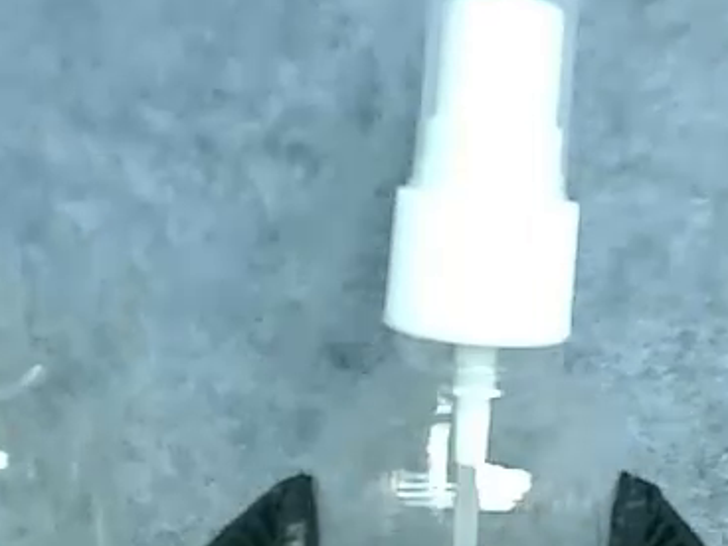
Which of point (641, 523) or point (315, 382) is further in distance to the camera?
point (315, 382)

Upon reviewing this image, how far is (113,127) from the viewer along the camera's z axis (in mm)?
157

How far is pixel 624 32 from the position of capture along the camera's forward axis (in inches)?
5.48

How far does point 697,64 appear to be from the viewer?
13.9 centimetres

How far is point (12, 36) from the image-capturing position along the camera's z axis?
0.155m

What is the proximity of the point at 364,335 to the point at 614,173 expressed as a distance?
2.07 inches

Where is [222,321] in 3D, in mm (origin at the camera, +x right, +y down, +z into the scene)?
(-25, 9, 165)

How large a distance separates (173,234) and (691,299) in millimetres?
91

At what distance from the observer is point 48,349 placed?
0.172 m

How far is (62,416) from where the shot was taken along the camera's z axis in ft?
0.578

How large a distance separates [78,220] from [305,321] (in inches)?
1.64

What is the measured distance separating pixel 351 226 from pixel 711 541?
93mm

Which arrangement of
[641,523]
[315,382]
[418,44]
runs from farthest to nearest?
[315,382], [418,44], [641,523]

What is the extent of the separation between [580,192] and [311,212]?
0.151 ft

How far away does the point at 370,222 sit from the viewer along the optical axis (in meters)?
0.156

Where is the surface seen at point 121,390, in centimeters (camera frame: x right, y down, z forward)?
(-4.4, 2.2, 17.3)

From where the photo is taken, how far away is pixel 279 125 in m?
0.153

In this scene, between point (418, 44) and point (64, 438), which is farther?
point (64, 438)

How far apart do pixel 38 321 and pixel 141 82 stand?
48 millimetres

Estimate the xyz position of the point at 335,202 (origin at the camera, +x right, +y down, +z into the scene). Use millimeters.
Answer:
(-5, -12, 155)

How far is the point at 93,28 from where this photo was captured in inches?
6.00

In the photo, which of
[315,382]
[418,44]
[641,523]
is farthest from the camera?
[315,382]
